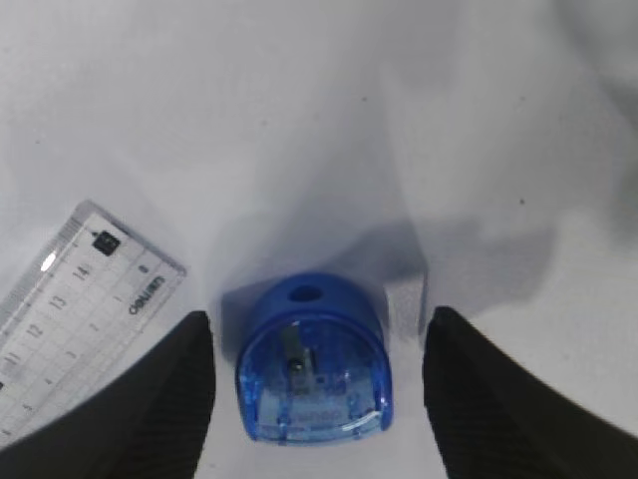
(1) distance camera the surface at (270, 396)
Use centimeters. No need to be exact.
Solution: Approximately 12 centimetres.
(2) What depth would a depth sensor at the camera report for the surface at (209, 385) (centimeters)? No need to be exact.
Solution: Its depth is about 11 centimetres.
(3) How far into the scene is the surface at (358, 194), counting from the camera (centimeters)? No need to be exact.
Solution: It's roughly 12 centimetres from the lens.
